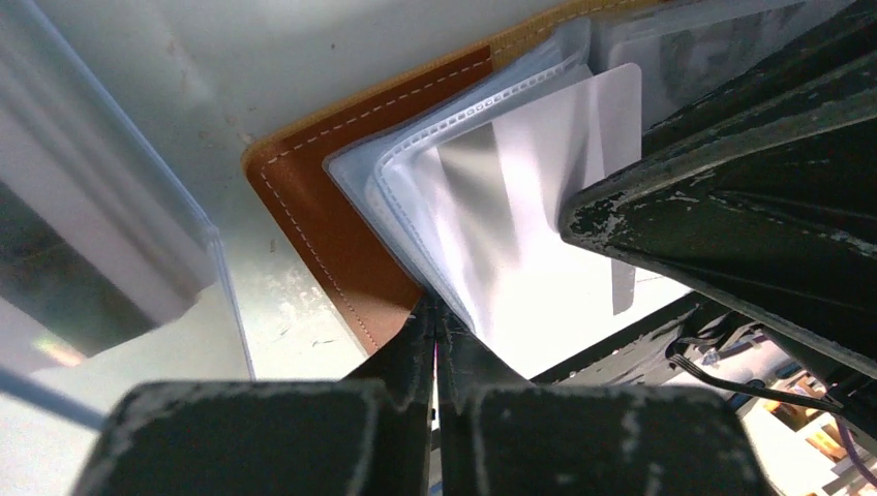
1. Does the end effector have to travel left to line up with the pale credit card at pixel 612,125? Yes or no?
no
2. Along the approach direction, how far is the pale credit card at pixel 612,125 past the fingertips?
That'd be 13 millimetres.
